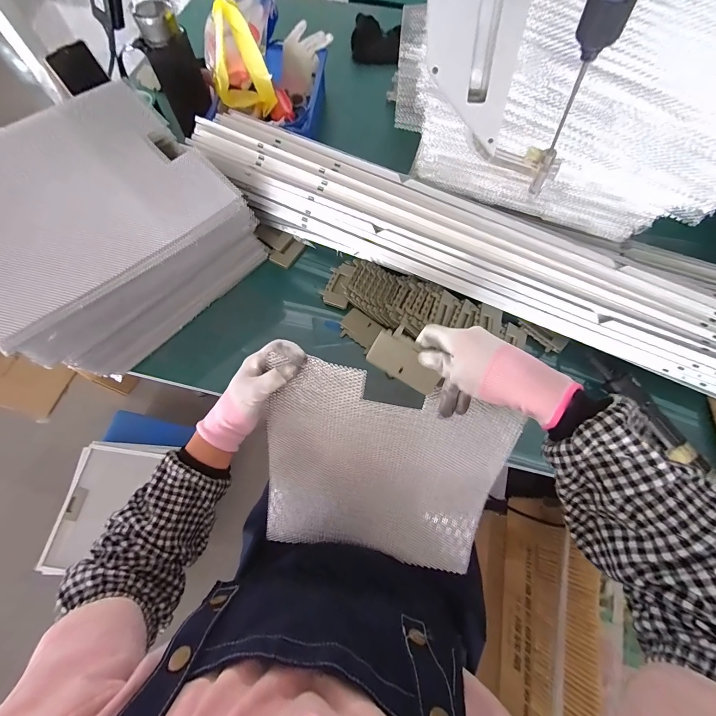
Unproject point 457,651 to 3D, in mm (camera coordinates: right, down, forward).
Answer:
(133, 393, 446)

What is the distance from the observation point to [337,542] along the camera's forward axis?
532mm

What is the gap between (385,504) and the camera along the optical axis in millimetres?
519

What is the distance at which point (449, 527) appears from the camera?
517mm

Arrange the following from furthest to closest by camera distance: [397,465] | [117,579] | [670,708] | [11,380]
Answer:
[11,380], [397,465], [117,579], [670,708]

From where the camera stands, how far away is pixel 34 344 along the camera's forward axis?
15.98 inches

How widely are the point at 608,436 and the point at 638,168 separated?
303 millimetres

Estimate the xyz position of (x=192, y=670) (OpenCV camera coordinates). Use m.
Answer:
(-0.119, 0.225, 0.240)

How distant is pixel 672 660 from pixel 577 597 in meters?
0.37

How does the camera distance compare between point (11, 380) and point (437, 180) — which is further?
point (11, 380)

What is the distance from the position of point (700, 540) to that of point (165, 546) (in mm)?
483

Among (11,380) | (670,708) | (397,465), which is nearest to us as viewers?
(670,708)

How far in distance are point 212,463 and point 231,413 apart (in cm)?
7.5

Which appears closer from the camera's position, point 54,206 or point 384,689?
point 384,689

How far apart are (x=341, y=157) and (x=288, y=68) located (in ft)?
1.33

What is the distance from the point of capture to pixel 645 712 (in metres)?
0.20

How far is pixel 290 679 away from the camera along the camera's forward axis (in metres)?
0.24

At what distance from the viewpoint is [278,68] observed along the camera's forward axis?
77.0cm

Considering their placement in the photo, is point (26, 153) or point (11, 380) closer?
point (26, 153)

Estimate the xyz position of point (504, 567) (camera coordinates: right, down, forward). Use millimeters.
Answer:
(353, 503, 800)

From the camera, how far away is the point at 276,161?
0.52 metres

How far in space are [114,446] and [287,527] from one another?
2.639 feet

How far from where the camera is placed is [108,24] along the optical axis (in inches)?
21.83
